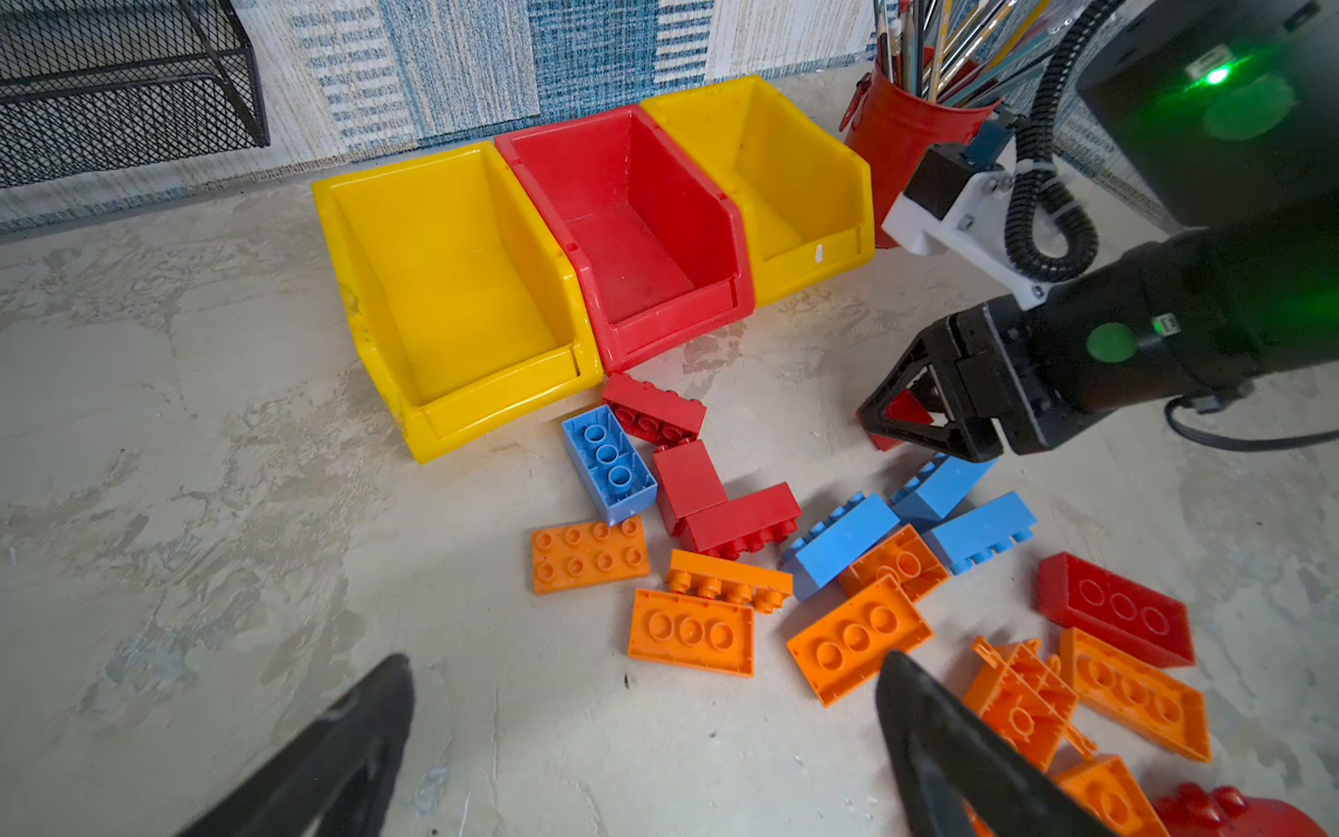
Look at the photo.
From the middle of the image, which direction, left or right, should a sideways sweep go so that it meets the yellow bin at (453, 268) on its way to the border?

left

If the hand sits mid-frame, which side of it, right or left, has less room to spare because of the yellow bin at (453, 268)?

left

